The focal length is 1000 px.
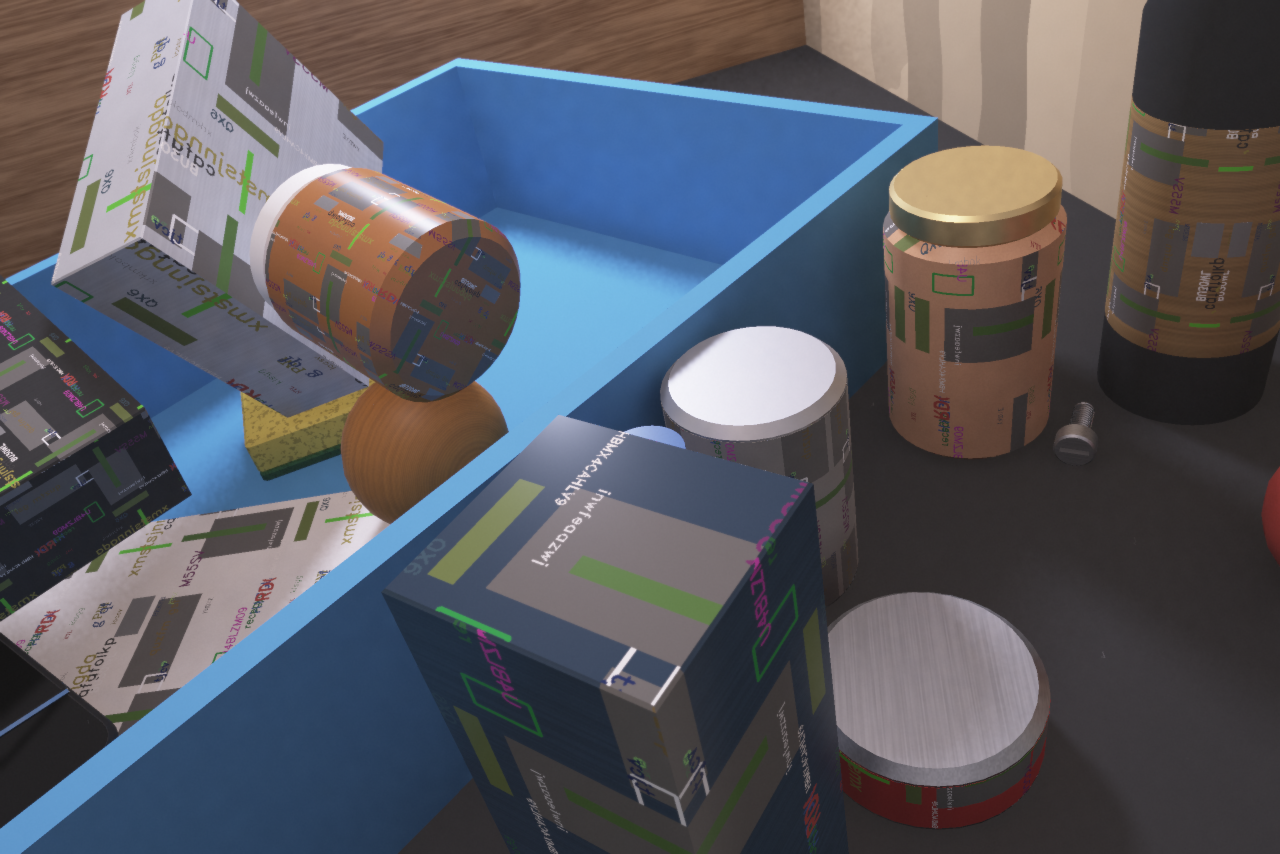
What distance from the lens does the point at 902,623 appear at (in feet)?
1.240

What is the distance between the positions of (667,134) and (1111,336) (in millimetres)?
301

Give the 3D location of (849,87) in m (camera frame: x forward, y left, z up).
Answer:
(0.896, -0.188, 0.305)

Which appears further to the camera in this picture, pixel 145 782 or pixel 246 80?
pixel 246 80

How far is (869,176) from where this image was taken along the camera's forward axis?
19.29 inches

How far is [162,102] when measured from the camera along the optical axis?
1.577ft

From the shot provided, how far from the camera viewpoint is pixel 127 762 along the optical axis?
283 millimetres

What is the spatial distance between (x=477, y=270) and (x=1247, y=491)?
1.166 feet

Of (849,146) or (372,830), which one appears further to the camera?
(849,146)

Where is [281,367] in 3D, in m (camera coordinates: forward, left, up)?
(0.530, 0.191, 0.032)

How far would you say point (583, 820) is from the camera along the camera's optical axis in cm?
23.5

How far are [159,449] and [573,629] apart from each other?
1.025 ft

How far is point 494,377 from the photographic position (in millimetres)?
621

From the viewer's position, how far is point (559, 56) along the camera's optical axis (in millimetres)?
937

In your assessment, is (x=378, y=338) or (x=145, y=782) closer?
(x=145, y=782)

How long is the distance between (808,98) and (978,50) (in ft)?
0.635

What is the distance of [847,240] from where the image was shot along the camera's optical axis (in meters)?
0.493
